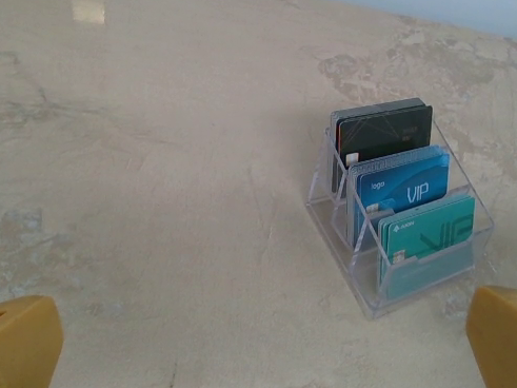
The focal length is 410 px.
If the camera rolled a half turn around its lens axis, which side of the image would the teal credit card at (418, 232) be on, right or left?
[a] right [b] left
b
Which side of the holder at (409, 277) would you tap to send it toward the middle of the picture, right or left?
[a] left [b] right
b
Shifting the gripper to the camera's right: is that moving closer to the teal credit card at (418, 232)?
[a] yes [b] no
a
